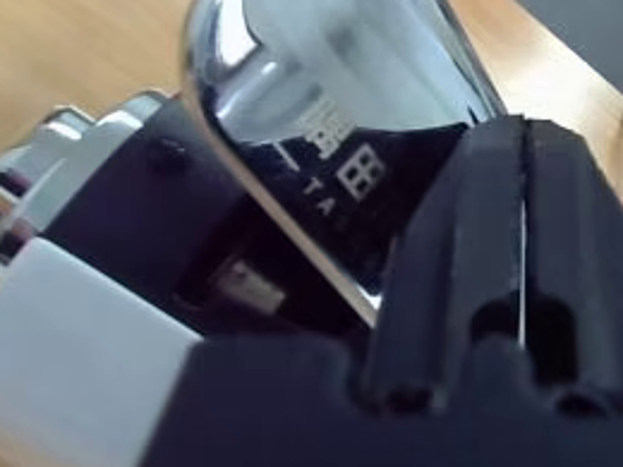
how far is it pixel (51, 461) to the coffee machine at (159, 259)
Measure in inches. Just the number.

1.9

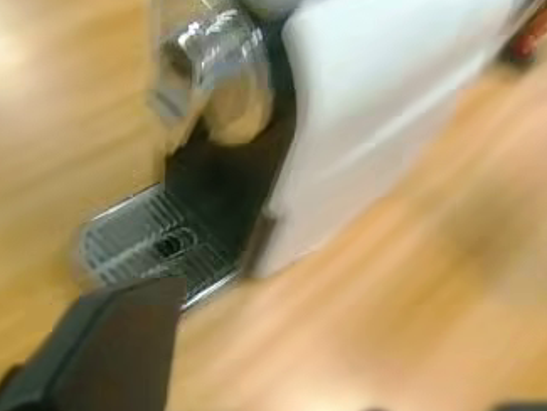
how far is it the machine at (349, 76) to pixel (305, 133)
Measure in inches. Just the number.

1.2

